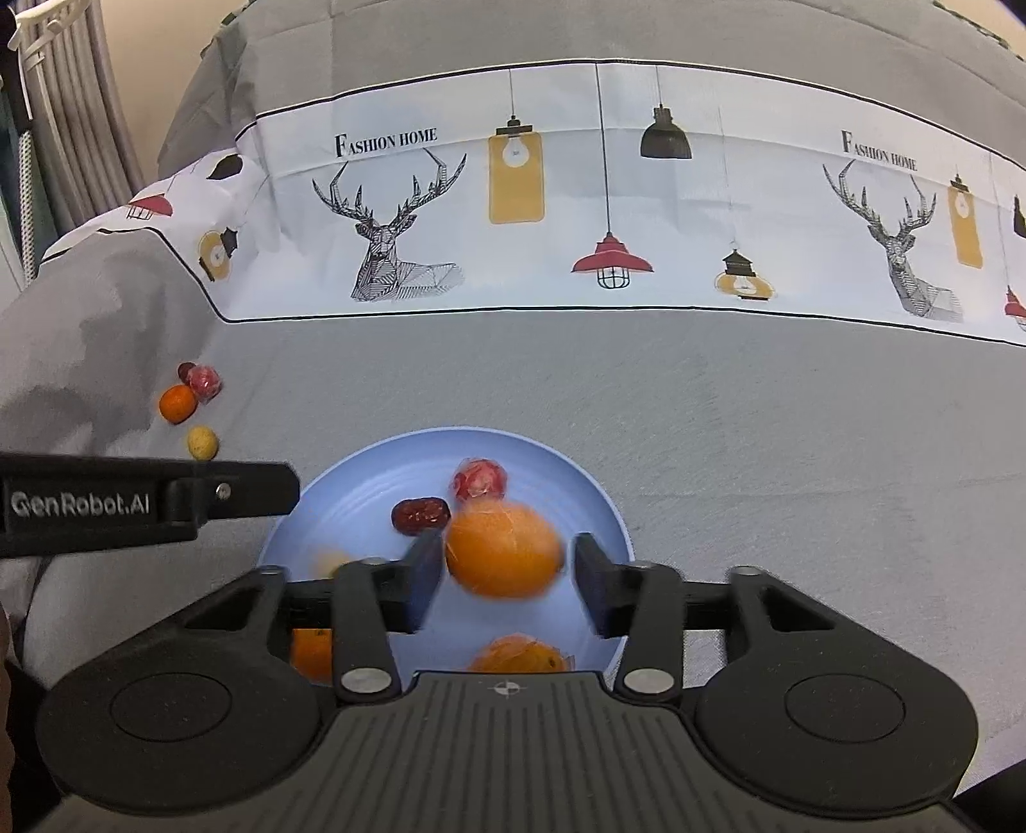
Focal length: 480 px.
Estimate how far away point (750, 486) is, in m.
0.271
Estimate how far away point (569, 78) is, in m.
0.425
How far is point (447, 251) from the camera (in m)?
0.493
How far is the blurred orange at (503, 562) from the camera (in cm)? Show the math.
True size ≈ 2.8 cm
Edges: (502, 600), (507, 501)
Size in pixels = √((507 - 502)² + (600 - 501)²) = 99 px
Distance = focal length × true size / size in pixels = 480 × 2.8 / 99 = 13.6 cm
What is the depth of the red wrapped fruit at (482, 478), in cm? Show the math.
True size ≈ 3.2 cm
Edges: (450, 484), (507, 475)
Size in pixels = √((507 - 450)² + (484 - 475)²) = 58 px
Distance = focal length × true size / size in pixels = 480 × 3.2 / 58 = 26.5 cm
